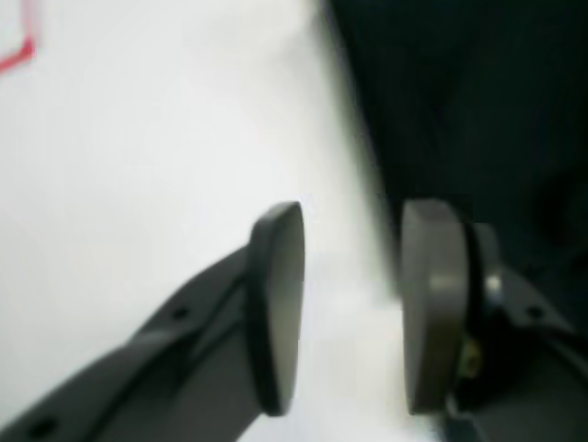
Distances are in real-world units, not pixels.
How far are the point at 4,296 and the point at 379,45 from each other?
311 millimetres

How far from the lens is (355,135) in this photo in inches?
8.19

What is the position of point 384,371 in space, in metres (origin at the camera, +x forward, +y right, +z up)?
(0.191, 0.036, -0.060)

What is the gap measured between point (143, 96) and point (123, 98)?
1.7cm

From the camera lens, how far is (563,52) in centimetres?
15.9

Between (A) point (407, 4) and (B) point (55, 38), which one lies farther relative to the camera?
(B) point (55, 38)

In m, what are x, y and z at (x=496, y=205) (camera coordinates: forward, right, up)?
(0.166, 0.071, 0.006)

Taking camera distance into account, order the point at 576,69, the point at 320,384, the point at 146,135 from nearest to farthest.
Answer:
the point at 576,69 → the point at 320,384 → the point at 146,135

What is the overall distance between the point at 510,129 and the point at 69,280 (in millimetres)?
271

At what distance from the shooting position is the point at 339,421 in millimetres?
202

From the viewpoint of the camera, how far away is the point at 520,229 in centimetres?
16.1

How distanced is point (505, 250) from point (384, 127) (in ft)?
0.214

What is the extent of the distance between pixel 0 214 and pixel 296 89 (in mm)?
254

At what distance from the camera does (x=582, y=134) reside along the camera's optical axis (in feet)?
0.501

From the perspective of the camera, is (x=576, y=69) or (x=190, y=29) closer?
(x=576, y=69)

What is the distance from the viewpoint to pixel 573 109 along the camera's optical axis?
0.509ft

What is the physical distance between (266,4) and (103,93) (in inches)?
4.83

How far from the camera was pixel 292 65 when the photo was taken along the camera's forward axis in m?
0.231

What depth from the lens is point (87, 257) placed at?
0.313 meters

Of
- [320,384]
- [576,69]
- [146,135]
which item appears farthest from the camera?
[146,135]

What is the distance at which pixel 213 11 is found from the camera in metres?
0.262

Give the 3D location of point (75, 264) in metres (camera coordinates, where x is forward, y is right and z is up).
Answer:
(0.320, -0.130, -0.027)

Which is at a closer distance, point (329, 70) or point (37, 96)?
point (329, 70)
